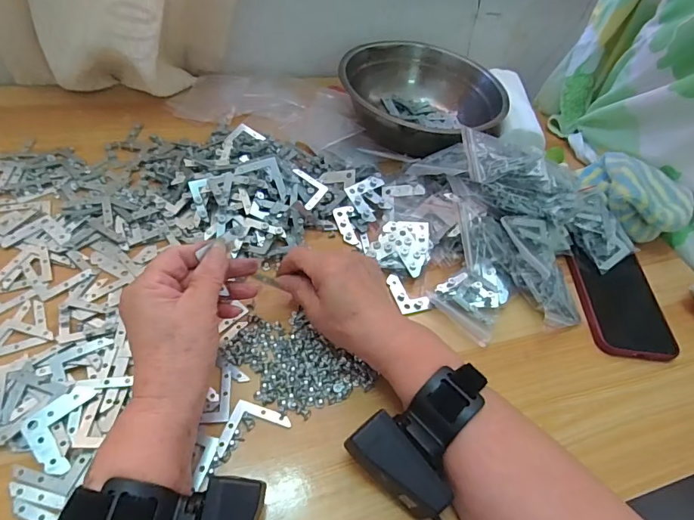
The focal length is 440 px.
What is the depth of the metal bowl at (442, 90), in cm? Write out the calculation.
Endpoints: (350, 96), (509, 97)
Real size ≈ 20.5 cm
Size in the image = √((509 − 350)² + (97 − 96)²) = 159 px
Distance = focal length × real size ÷ size in the image = 440 × 20.5 ÷ 159 = 56.7 cm
